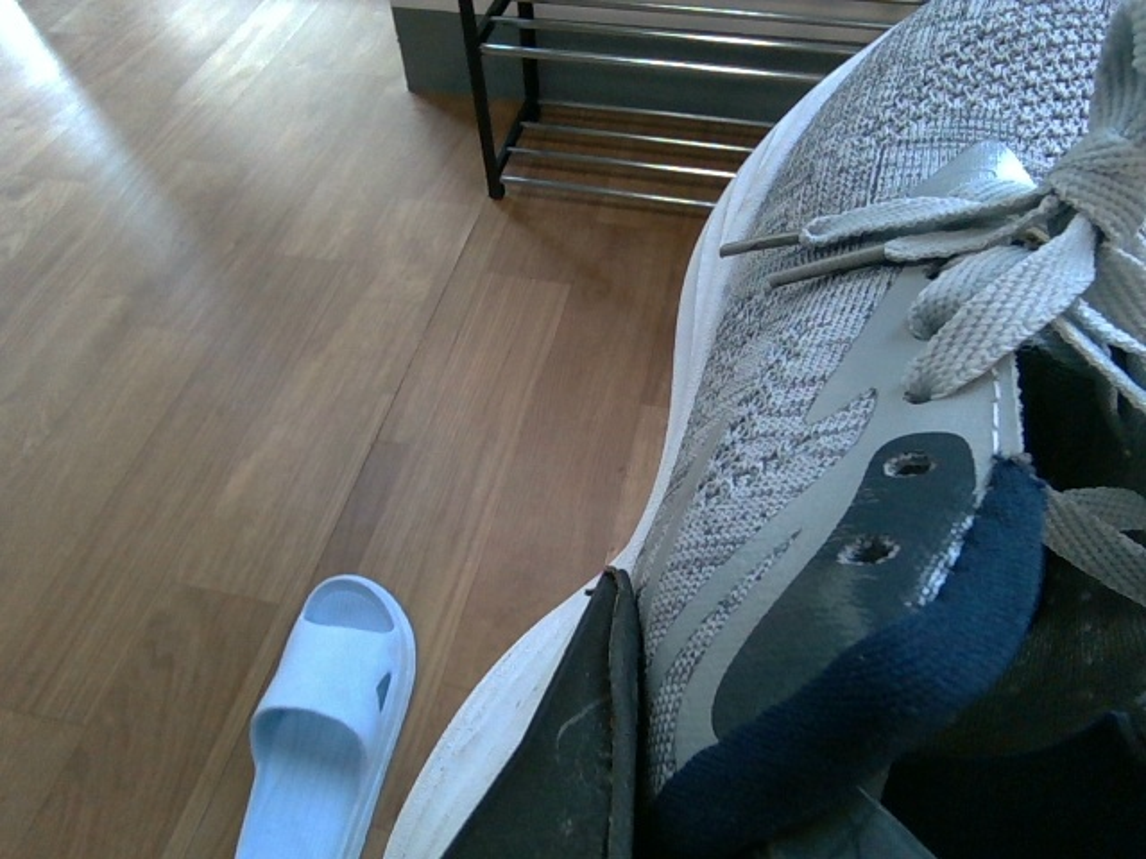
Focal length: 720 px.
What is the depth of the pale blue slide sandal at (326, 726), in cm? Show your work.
Physical span ≈ 9.9 cm
Edge pixels: (258, 704), (394, 748)
Span in the image = √((394 - 258)² + (748 - 704)²) = 143 px
Distance = focal length · physical span / span in the image = 720 · 9.9 / 143 = 49.8 cm
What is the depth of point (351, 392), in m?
0.696
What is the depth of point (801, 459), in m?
0.084
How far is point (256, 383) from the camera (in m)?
0.705
